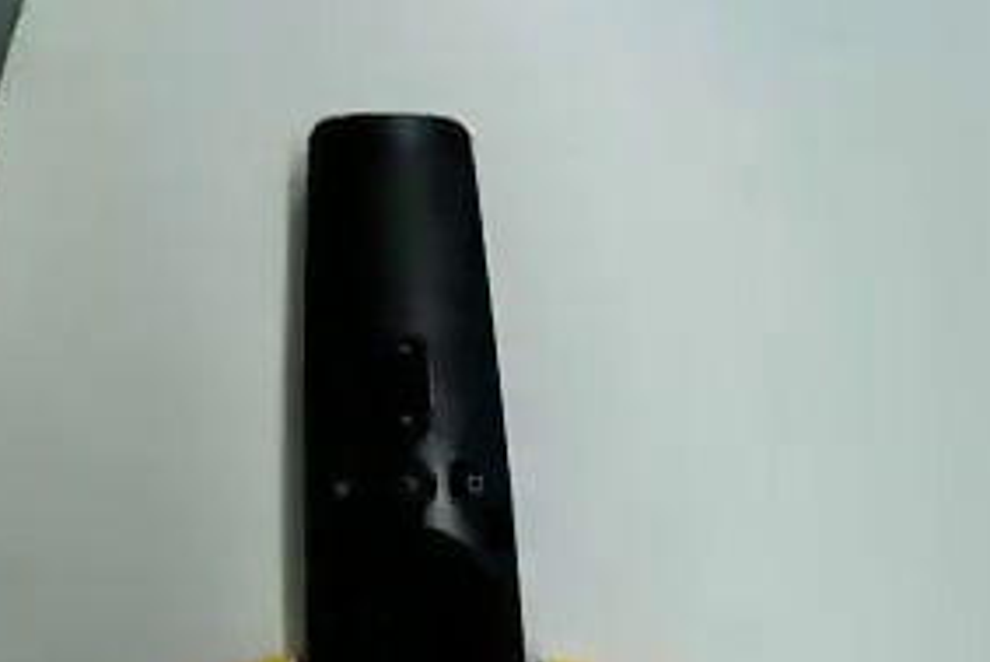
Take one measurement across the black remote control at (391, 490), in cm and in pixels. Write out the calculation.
Real size: about 3.6 cm
Edges: (302, 499), (507, 480)
Size in the image = sqrt((507 - 302)^2 + (499 - 480)^2) = 206 px
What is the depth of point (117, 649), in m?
0.130
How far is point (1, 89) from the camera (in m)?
0.199
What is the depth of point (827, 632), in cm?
12.5
